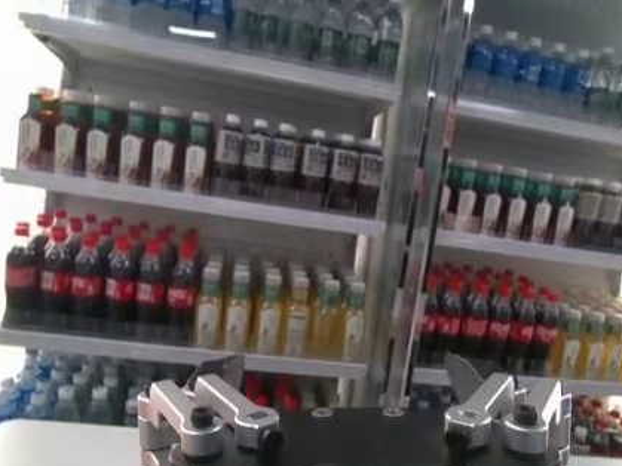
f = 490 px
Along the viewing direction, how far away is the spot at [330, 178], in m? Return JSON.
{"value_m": 1.246}
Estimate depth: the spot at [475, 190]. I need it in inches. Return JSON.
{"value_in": 51.7}
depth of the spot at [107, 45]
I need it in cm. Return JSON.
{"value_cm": 118.6}
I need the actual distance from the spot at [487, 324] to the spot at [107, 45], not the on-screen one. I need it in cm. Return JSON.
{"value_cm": 119.2}
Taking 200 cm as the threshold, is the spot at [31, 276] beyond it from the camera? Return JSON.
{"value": false}
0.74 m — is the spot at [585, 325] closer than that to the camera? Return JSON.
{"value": false}
